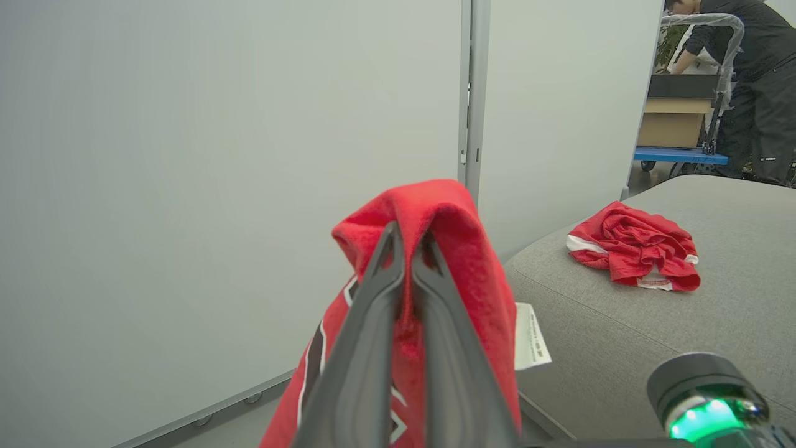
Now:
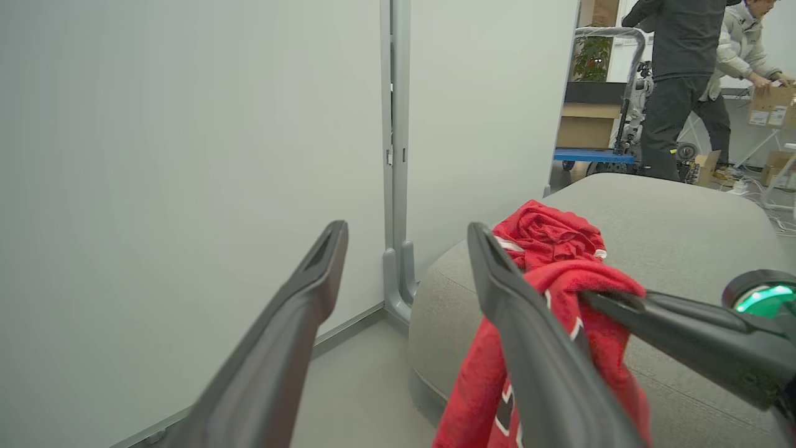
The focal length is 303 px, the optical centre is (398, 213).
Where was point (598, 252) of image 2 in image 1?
[689, 258]
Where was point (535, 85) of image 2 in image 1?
[615, 81]
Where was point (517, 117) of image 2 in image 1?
[594, 115]
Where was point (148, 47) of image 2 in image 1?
[270, 63]
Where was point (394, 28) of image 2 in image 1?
[474, 32]
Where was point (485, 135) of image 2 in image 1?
[560, 134]
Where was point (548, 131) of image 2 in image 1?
[628, 129]
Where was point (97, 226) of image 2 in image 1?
[224, 214]
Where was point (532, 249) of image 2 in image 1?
[617, 251]
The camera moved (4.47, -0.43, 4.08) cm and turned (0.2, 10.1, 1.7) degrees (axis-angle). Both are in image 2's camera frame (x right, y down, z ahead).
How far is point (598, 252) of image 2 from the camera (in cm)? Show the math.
Same point in image 1: (689, 258)
Lens distortion: too large to triangulate
Estimated depth ≈ 46.9 cm
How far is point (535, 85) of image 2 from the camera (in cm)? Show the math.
Same point in image 1: (615, 81)
Lens distortion: small
Corrected for the turn = (615, 81) rotated by (-0.2, -10.1, -1.7) degrees = (539, 90)
Parallax in y = 90 − 85 = 5 px, too small to triangulate
Estimated depth ≈ 107.9 cm
